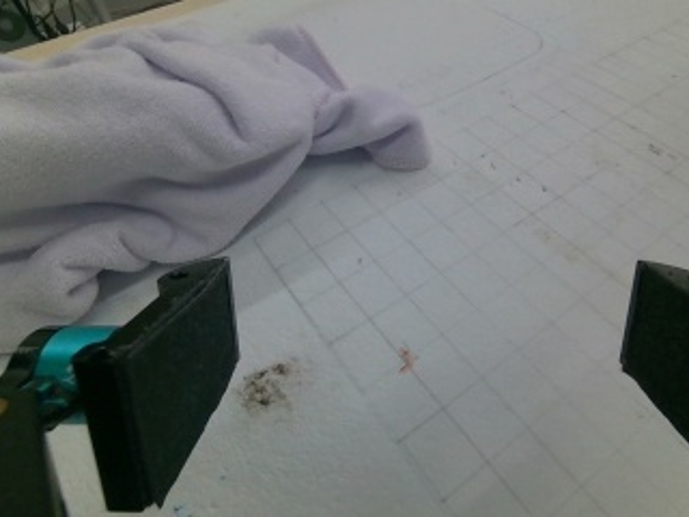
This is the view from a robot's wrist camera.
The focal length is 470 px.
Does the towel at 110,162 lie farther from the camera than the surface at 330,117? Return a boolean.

False

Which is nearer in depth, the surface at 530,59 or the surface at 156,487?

surface at 156,487

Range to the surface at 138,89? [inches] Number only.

7.5

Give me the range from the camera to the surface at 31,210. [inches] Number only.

7.6

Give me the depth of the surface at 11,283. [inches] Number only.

7.8

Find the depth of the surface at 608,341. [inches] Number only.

7.1

